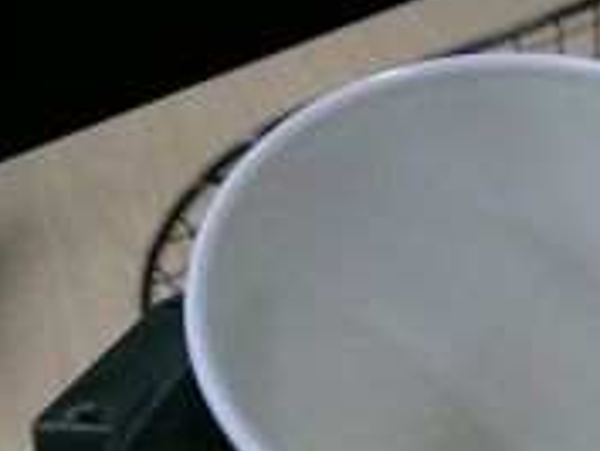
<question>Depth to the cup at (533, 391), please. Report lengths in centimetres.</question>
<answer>11.8 centimetres</answer>
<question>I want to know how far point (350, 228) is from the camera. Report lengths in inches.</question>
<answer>3.6 inches</answer>
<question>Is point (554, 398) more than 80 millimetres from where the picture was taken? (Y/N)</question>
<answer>Y</answer>
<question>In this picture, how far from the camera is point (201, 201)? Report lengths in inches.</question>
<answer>17.2 inches</answer>
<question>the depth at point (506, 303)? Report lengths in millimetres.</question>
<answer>106 millimetres</answer>
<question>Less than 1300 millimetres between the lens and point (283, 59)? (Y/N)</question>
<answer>Y</answer>
